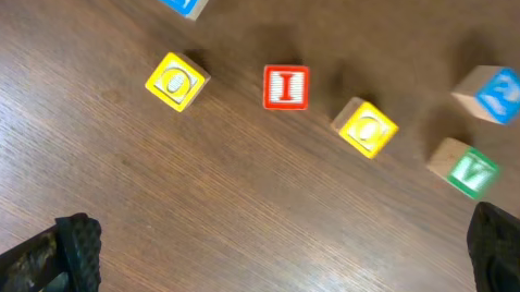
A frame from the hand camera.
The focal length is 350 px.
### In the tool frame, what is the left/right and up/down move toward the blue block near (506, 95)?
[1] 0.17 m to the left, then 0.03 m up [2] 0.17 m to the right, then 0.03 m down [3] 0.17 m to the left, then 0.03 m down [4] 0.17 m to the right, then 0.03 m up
2

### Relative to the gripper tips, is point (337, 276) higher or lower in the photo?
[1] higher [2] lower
2

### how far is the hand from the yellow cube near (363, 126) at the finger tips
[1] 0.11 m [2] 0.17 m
2

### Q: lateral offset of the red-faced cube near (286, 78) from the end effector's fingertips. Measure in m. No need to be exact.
0.01 m to the right

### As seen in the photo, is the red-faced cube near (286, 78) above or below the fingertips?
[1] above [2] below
1

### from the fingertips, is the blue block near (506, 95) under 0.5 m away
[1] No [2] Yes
2

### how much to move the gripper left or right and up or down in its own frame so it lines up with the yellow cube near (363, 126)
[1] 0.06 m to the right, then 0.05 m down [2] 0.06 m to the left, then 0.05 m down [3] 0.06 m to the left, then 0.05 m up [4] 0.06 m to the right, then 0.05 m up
1

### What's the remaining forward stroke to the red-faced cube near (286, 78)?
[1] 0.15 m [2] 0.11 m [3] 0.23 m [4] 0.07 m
1

